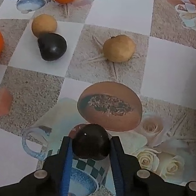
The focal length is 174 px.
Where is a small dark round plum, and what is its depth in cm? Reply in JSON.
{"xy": [91, 141], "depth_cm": 11.0}
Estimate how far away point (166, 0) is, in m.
0.164
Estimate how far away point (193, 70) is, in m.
0.139
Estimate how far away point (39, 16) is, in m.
0.152
